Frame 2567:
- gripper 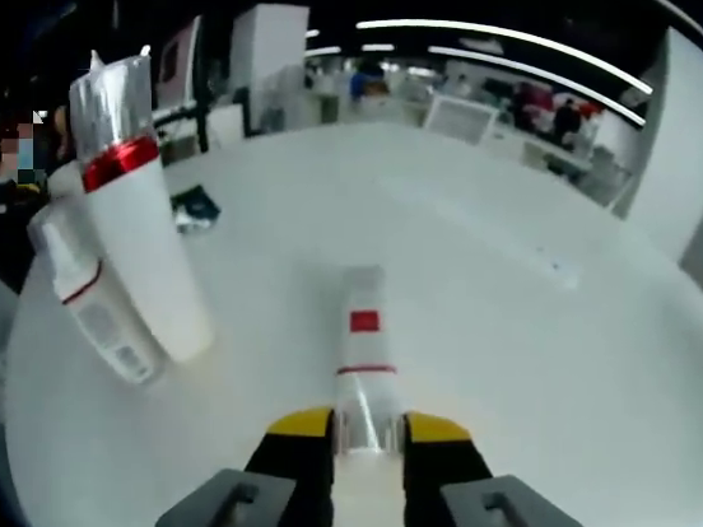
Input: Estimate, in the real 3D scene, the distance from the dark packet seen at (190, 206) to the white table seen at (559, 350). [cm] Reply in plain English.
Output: Straight line: 42.8 centimetres.
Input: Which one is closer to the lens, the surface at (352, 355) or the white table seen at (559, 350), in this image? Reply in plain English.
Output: It looks like the surface at (352, 355) is nearer.
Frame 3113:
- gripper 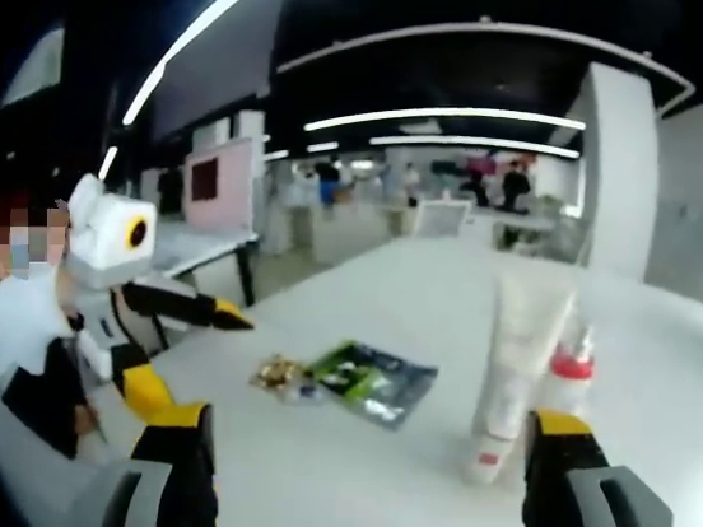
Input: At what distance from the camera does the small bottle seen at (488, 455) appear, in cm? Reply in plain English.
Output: It's 14.8 centimetres away.
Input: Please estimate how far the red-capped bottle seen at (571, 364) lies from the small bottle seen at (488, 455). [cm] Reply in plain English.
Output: My estimate is 9.4 centimetres.
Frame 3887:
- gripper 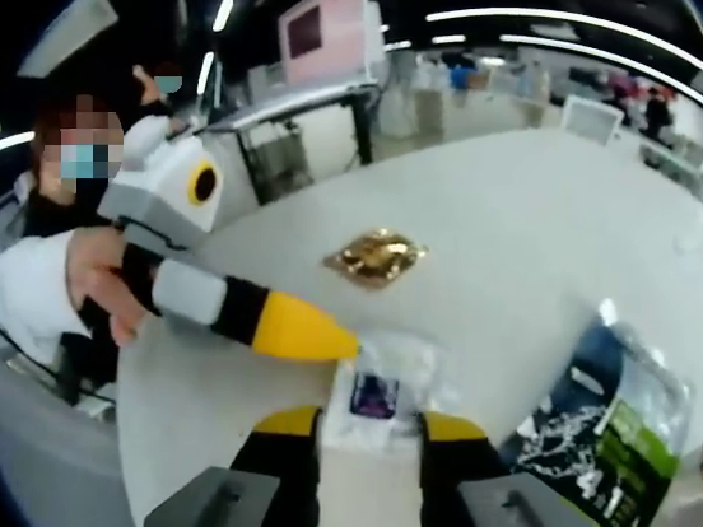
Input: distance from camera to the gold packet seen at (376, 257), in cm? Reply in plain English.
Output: Depth: 21.3 centimetres.
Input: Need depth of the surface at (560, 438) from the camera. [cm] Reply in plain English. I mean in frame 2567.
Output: Close to 10.2 centimetres.
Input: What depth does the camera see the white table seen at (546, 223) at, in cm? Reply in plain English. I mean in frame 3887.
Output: That's 22.1 centimetres.
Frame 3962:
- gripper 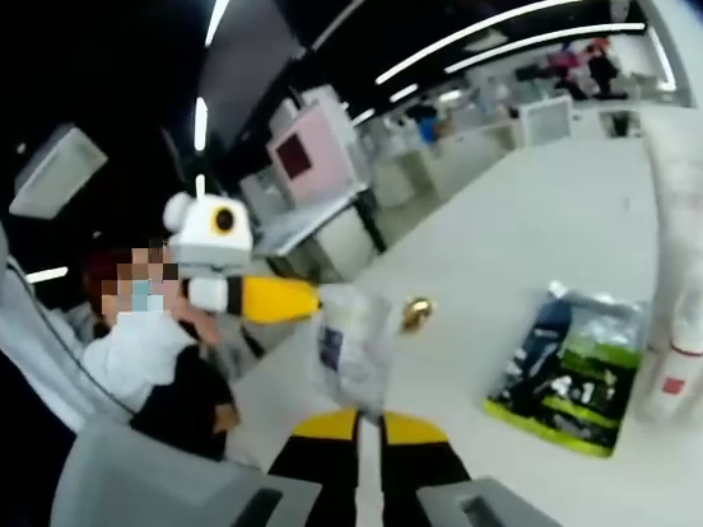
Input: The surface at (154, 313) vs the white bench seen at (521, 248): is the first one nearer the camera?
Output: yes
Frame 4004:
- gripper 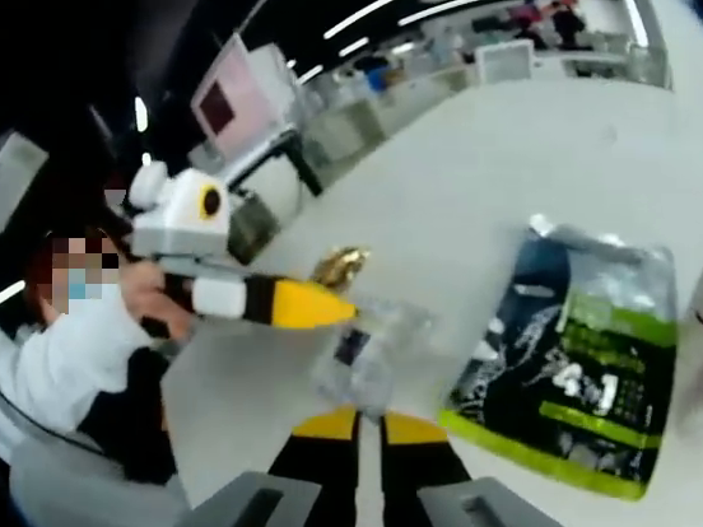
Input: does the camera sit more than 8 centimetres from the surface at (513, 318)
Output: yes
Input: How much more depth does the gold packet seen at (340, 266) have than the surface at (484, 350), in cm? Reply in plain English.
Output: 13.2 centimetres, approximately.
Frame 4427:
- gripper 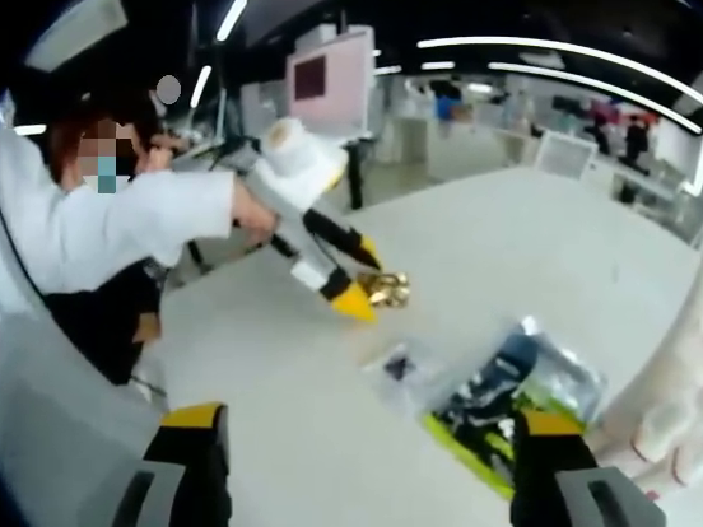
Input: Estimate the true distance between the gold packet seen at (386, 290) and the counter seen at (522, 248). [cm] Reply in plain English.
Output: It comes to 24.3 centimetres.
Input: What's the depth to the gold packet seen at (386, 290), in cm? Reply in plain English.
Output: I'd say 29.5 centimetres.
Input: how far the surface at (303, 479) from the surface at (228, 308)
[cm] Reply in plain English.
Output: The distance is about 22.9 centimetres.
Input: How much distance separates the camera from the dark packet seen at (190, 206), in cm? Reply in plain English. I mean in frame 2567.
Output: 30.7 centimetres, roughly.
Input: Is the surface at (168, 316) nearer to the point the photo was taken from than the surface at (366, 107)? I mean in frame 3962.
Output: yes
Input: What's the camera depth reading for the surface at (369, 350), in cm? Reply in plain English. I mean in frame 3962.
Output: Close to 12.5 centimetres.
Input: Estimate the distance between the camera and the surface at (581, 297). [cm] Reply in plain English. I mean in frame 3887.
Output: The camera is 14.4 centimetres from the surface at (581, 297).
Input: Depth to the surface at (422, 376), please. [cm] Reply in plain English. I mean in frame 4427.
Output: Estimated at 21.1 centimetres.
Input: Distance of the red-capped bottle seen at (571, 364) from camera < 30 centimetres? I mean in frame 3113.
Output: yes
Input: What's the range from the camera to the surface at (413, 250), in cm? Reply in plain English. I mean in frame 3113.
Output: It's about 98.3 centimetres away.
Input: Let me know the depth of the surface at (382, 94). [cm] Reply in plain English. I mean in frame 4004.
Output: Estimated at 221.8 centimetres.
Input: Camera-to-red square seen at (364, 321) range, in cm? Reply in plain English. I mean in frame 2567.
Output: About 14.6 centimetres.
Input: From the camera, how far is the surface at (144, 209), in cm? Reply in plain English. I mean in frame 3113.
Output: Roughly 16.5 centimetres.
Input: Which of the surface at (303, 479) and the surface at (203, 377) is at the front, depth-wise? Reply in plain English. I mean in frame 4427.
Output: I'd say the surface at (303, 479).
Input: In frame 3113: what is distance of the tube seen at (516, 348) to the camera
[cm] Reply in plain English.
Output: The depth is 16.1 centimetres.
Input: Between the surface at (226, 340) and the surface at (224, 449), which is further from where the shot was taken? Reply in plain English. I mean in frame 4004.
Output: My answer is the surface at (226, 340).
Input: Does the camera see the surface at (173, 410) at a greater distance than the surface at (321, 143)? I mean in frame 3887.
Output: no
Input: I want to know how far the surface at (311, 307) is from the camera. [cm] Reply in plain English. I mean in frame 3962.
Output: Maybe 14.5 centimetres.
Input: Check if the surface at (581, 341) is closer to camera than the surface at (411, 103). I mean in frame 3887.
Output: yes
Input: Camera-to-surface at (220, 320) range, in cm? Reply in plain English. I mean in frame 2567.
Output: Approximately 17.2 centimetres.
